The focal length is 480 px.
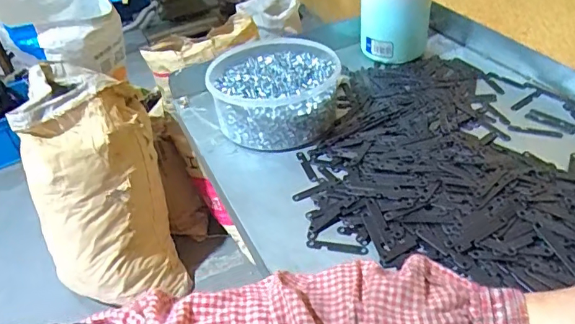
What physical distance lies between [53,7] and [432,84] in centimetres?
164.8

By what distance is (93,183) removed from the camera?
3.877ft

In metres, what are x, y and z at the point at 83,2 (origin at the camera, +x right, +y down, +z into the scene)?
(-0.635, -0.496, 1.504)

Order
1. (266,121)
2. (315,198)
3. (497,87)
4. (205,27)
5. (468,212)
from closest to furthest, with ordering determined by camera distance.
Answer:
(468,212)
(315,198)
(266,121)
(497,87)
(205,27)

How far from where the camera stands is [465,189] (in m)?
0.436

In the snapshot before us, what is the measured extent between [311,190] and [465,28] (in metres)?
0.390

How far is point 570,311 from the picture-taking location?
0.846 ft

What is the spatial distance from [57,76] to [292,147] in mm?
1071

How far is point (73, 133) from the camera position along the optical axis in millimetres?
1138

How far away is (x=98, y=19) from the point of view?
1.430 metres

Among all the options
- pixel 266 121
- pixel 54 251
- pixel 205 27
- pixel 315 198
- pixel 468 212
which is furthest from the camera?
pixel 205 27

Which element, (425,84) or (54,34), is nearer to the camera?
(425,84)

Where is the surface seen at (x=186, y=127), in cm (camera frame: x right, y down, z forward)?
(-12.9, -4.4, 61.8)

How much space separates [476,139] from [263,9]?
194.6 centimetres

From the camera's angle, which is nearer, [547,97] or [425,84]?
[547,97]

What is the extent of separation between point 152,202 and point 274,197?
95.6 cm

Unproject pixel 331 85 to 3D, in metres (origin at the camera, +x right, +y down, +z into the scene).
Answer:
(0.047, -0.082, 0.520)

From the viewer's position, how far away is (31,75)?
131.6 cm

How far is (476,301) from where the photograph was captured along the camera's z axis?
0.935 ft

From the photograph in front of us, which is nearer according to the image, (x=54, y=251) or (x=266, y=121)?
(x=266, y=121)

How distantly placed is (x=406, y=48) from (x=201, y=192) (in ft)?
3.315

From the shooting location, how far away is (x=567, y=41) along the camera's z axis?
1.370 metres

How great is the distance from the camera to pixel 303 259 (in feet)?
1.362
